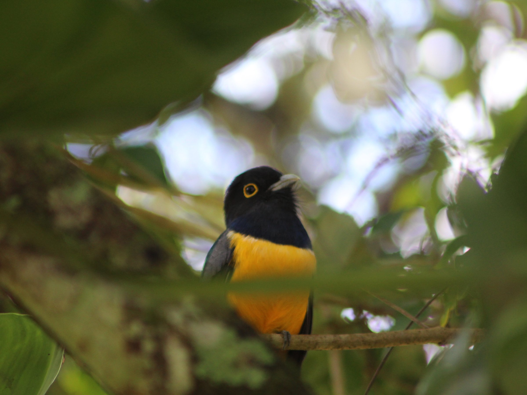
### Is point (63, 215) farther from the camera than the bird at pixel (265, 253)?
no

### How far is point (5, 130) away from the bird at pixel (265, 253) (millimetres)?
294 millimetres

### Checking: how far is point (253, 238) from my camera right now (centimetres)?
53.4 centimetres

